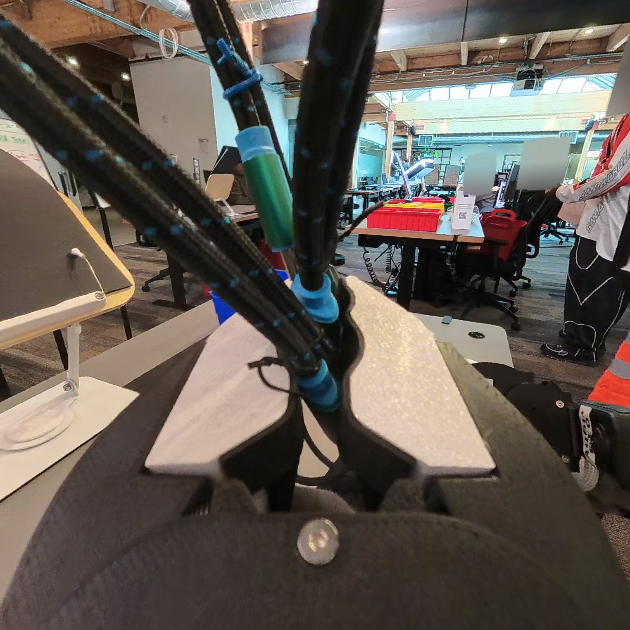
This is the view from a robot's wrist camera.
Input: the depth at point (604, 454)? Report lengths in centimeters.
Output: 20.1 cm.
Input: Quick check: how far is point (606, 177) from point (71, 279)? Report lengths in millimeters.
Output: 2093 mm.
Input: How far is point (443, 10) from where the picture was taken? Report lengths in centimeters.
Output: 336.3 cm.
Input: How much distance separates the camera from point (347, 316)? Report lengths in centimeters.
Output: 10.3 cm.
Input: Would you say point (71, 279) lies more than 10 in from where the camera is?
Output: Yes.
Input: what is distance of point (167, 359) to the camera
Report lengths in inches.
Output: 25.7 in.
